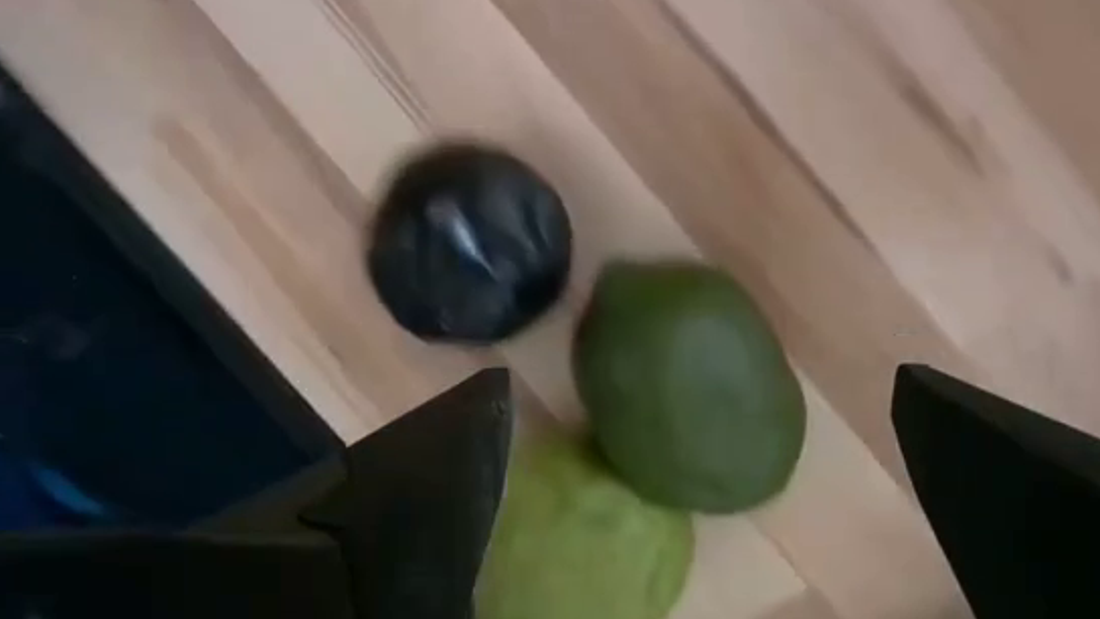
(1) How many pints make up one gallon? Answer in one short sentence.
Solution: There are eight pints in one gallon.
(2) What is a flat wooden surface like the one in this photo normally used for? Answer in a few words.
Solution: Putting things on
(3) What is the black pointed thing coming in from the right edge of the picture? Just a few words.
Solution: A gripper finger
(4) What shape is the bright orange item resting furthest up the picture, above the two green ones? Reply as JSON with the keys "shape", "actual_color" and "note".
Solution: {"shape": "round", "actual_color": "very dark, nearly black", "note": "The item above the two green ones is not bright orange."}
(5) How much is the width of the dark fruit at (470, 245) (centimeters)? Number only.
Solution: 6.1
